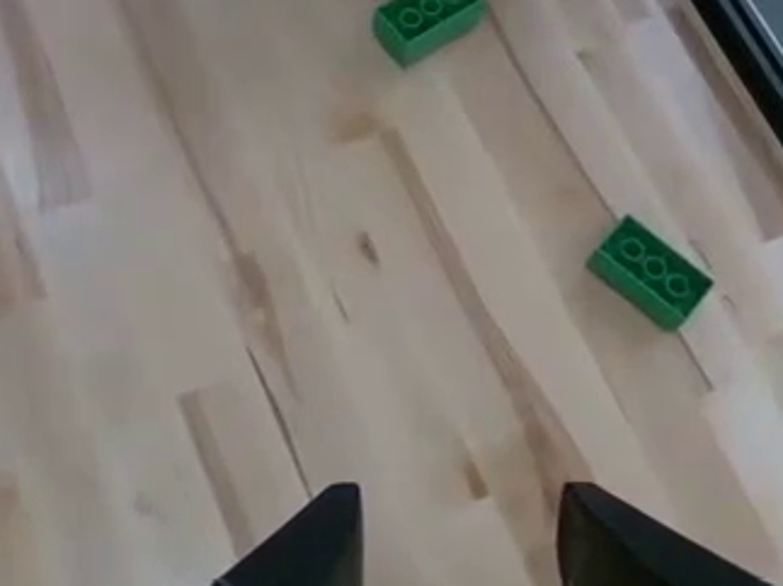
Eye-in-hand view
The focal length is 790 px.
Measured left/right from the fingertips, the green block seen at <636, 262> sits 0.119 m to the right.
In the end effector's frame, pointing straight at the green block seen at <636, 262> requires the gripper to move down.
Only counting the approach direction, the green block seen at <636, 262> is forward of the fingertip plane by 0.346 m.
